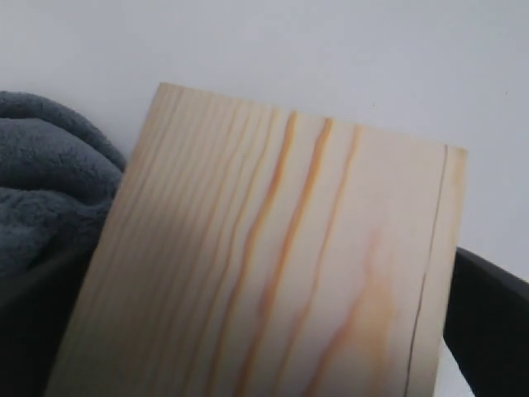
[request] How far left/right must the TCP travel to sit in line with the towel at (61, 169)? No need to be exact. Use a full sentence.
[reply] The off-center distance of the towel from the gripper centerline is 0.08 meters left.
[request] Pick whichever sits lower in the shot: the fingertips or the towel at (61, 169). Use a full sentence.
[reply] The fingertips are lower in the shot.
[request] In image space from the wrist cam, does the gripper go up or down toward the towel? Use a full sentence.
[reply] In the wrist camera frame, the gripper points at the towel by going up.
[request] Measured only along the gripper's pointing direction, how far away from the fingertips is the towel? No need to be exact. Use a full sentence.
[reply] The forward distance from the fingertips along the gripper's pointing direction to the towel is 0.05 meters.
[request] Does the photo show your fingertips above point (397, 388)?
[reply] Yes.
